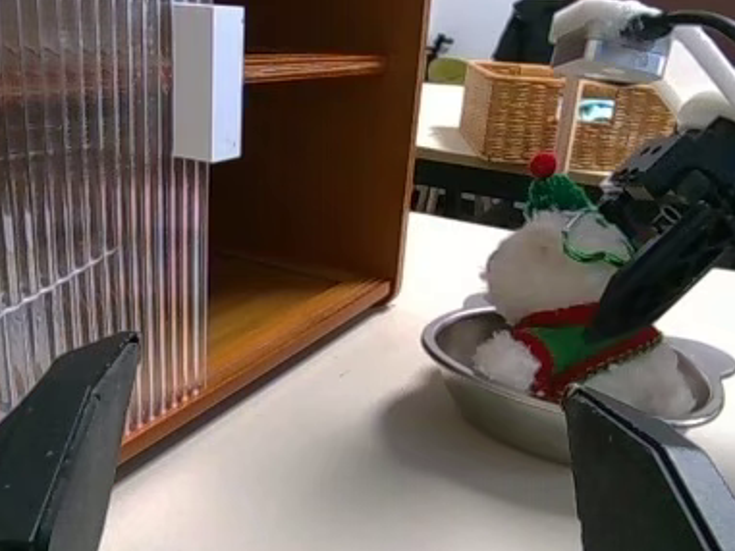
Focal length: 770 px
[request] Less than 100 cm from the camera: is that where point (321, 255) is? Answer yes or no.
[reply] Yes
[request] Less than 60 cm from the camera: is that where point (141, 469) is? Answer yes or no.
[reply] Yes
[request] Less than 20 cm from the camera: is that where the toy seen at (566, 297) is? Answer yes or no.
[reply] No
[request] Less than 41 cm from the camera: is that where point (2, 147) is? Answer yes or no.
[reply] Yes
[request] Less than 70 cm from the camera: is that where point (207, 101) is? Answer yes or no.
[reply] Yes
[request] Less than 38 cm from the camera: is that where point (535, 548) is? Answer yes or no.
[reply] Yes
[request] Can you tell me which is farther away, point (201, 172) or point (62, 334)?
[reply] point (201, 172)
